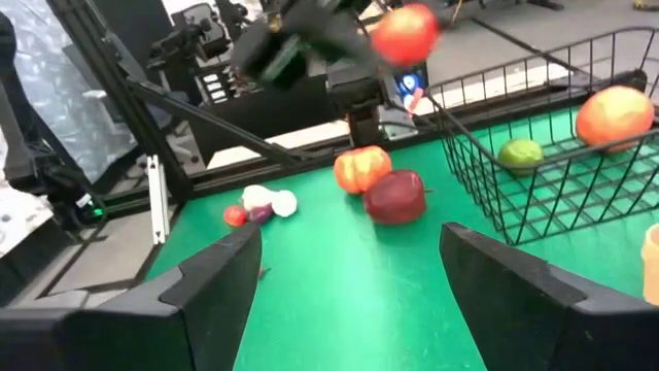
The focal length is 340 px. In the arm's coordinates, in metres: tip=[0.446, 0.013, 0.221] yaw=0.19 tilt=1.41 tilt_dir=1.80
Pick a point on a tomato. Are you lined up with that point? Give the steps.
Tomato: at (405, 30)
Going straight down, the gripper lands: below the picture
Error right in the picture ≈ 0.046 m
Error up in the picture ≈ 0.122 m
Picture right, in the arm's axes = (cos(yaw), sin(yaw)) = (cos(0.19), sin(0.19)) = (0.982, 0.189)
Picture up, in the arm's axes = (-sin(yaw), cos(yaw)) = (-0.189, 0.982)
Move = error right * picture right + error up * picture up = 0.046 * (0.982, 0.189) + 0.122 * (-0.189, 0.982) = (0.022, 0.128) m
New position = tip + move = (0.446, 0.013) + (0.022, 0.128) = (0.468, 0.141) m
Distance to move = sqrt(0.022^2 + 0.128^2) = 0.130 m
Lined up (within 0.02 m)? 0.130 >= 0.02, so no
